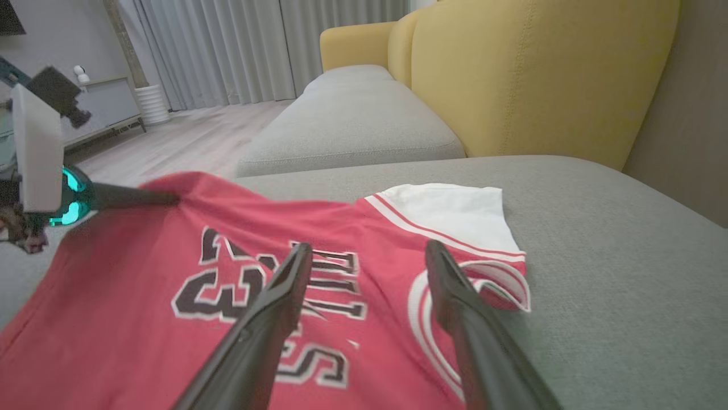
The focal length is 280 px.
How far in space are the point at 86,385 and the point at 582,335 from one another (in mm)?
318

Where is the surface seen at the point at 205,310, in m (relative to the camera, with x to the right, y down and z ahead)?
(-0.119, 0.062, 0.208)

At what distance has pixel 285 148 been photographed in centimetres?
66.1

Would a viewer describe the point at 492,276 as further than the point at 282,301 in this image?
Yes

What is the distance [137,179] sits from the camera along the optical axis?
1.589 m

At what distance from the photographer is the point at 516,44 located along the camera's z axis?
0.493 m

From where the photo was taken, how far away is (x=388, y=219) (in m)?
0.263

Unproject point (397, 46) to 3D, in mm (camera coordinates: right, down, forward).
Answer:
(216, -1159, 1781)

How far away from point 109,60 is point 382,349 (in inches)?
153.60

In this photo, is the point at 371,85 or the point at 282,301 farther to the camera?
the point at 371,85

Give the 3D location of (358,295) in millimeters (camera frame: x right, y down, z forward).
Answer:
(-4, 50, 205)

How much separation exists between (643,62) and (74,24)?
3771 millimetres

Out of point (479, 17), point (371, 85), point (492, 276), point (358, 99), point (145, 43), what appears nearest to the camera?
point (492, 276)

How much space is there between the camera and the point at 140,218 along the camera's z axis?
0.278m

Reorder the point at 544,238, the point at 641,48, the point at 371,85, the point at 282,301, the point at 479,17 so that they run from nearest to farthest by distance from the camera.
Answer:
the point at 282,301, the point at 544,238, the point at 641,48, the point at 479,17, the point at 371,85

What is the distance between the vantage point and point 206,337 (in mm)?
190

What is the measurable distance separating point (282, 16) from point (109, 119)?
7.057 feet

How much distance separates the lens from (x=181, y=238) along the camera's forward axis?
0.885 feet

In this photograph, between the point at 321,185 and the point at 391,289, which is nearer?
the point at 391,289

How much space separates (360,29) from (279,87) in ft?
4.924

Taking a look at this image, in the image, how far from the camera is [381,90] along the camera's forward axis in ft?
3.757

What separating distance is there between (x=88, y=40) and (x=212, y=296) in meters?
3.657

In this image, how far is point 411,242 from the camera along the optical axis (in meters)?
0.237
